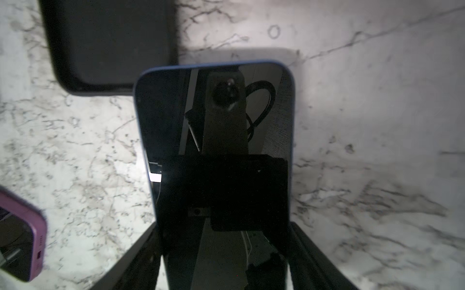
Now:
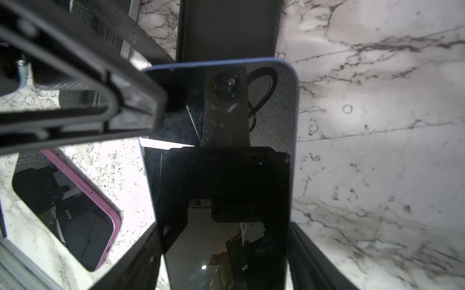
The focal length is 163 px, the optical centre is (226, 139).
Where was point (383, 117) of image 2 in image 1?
[316, 36]
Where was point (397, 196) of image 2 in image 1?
[338, 135]
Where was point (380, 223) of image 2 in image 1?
[322, 170]
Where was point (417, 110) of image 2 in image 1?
[355, 19]
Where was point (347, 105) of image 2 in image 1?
[272, 26]
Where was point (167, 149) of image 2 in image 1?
moved
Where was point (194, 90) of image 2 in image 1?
moved
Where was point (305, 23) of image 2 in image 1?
out of view
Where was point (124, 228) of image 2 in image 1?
[51, 228]
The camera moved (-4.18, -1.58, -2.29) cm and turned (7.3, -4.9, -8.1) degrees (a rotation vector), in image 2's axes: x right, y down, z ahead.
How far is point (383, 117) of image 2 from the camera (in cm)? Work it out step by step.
Match in image 1: (316, 36)
Lens distortion: small, but non-square pixels can throw off triangulation
Estimated depth ≈ 9.8 cm
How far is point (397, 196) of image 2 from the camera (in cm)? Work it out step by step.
Match in image 1: (338, 135)
Lens distortion: small
Without the rotation = (338, 135) rotated by (-7.3, 4.9, 8.1) degrees = (359, 174)
Disparity in x = 359 - 397 = -38 px
Pixels from centre = 359 - 226 = 133 px
Depth = (focal length × move right - pixels from centre × move ahead) / disparity = (163 × (-4.18) - 133 × (-2.29)) / (-38) = (-681.34 - (-304.57)) / (-38) = -376.77 / (-38) = 9.9 cm
